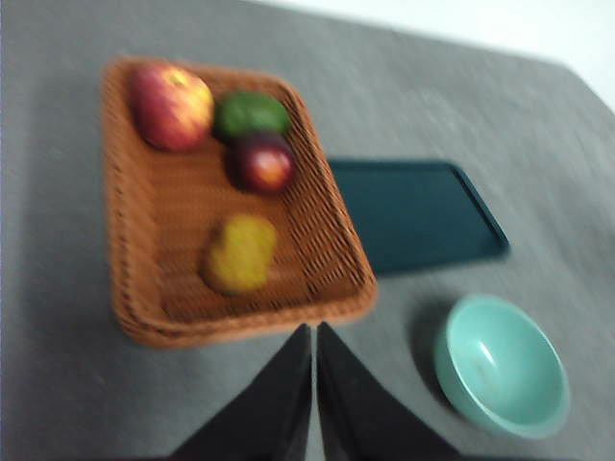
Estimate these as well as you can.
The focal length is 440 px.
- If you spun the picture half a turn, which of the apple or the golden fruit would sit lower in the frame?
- the apple
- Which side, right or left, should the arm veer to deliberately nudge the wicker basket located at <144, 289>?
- left
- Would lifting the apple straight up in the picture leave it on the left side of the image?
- yes
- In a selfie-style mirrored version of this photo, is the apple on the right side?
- yes
